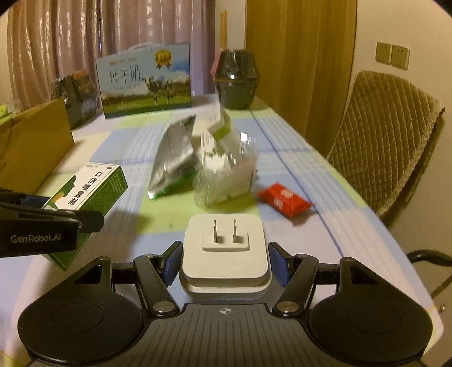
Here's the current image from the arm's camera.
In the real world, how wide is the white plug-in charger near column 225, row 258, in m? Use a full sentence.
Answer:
The real width of the white plug-in charger near column 225, row 258 is roughly 0.050 meters.
